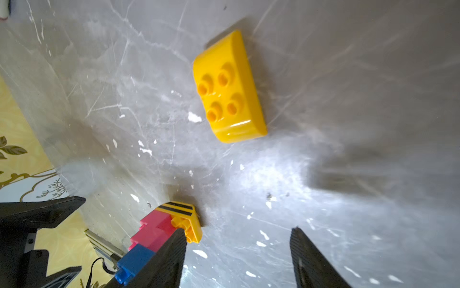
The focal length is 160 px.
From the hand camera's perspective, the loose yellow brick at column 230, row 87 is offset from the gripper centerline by 7.3 cm up.
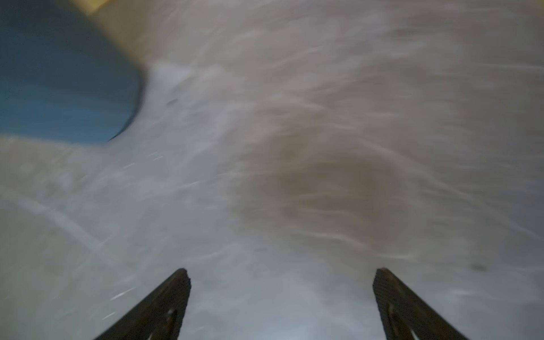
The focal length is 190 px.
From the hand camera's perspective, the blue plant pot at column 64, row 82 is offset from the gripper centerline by 7.9 cm up.
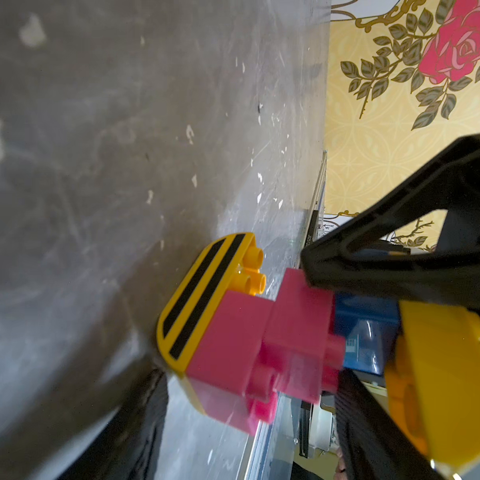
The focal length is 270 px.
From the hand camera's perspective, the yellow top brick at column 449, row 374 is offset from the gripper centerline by 2.0 cm up.
